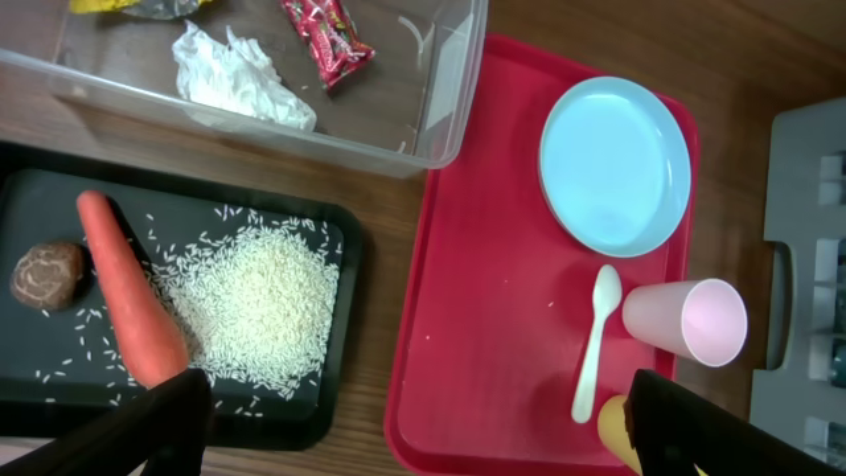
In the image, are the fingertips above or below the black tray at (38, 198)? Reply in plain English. The fingertips appear below the black tray at (38, 198) in the image.
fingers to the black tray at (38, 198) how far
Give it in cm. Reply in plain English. It measures 35.9 centimeters.
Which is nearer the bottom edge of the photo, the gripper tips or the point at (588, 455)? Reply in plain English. The point at (588, 455) is nearer the bottom of the photo than the gripper tips.
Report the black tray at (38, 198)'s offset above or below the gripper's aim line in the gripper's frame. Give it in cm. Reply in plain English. You'd move 3.8 centimeters down.
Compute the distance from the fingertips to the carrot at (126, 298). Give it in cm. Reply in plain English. That's about 28.6 centimeters.
